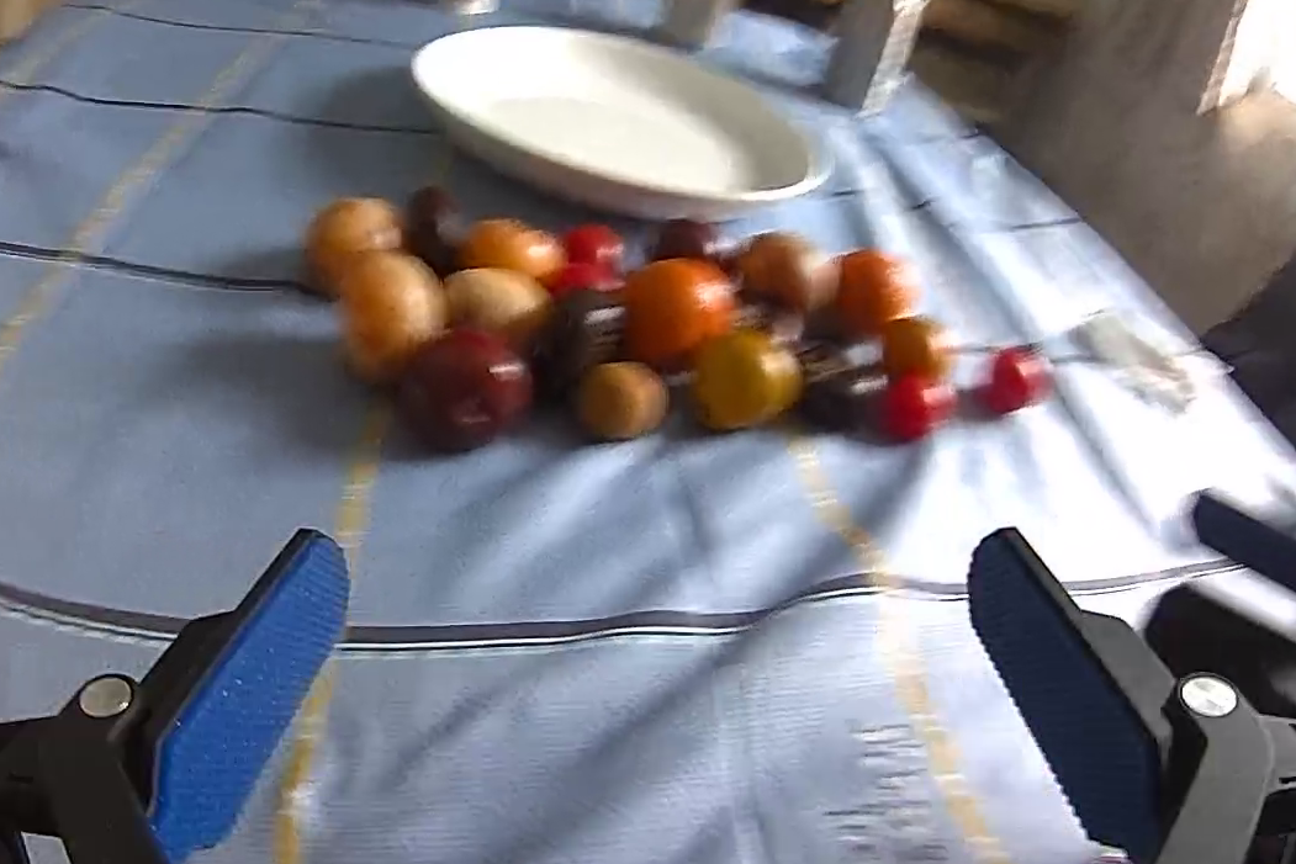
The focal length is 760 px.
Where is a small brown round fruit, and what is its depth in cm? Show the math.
Pixel: (622, 401)
Edge pixels: (576, 400), (666, 400)
Size in the image = 666 - 576 = 90 px
True size ≈ 3.1 cm
Depth = focal length × true size / size in the image = 760 × 3.1 / 90 = 26.2 cm
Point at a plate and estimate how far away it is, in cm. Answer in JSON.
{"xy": [594, 117], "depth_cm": 49.1}
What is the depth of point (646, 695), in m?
0.17
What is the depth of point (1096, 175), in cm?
159.1
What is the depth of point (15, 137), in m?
0.30
